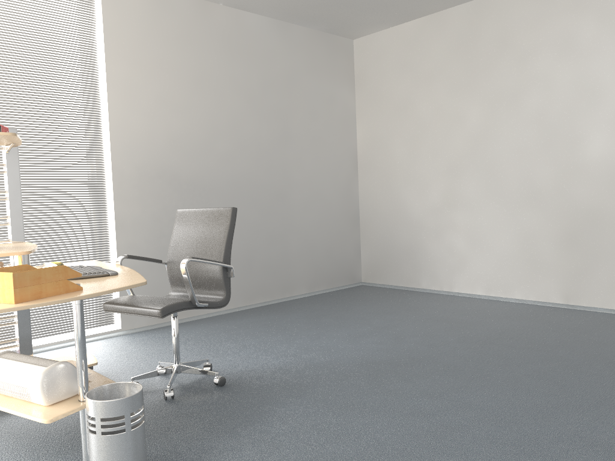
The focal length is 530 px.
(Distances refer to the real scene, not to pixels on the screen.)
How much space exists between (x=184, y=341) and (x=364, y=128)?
349 cm

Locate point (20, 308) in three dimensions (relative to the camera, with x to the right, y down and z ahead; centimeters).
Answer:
(-103, 28, 191)

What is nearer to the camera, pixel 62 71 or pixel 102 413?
pixel 102 413

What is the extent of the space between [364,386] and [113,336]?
2394mm

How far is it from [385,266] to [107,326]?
10.5ft

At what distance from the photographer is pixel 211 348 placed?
3.96 metres

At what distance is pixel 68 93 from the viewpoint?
4247 millimetres

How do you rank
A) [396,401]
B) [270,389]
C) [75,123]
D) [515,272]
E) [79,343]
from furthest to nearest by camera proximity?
[515,272] → [75,123] → [270,389] → [396,401] → [79,343]

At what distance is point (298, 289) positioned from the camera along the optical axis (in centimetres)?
589

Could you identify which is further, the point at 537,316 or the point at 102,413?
the point at 537,316

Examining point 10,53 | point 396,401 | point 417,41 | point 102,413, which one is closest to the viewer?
point 102,413

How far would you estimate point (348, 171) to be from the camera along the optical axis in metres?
6.43

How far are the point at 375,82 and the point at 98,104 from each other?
3214 millimetres

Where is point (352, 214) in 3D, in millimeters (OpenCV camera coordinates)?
(553, -194, 6490)

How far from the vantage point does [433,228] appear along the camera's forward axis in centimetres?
582

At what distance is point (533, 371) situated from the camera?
3165 mm

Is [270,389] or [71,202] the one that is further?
[71,202]

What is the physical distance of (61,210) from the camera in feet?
13.8

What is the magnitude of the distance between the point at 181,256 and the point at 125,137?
1654 millimetres

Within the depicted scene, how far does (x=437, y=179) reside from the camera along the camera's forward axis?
5740mm

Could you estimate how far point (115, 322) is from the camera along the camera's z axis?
459cm

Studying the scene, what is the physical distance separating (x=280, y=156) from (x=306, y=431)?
365cm

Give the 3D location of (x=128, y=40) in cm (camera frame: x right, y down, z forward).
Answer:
(-151, -161, 451)
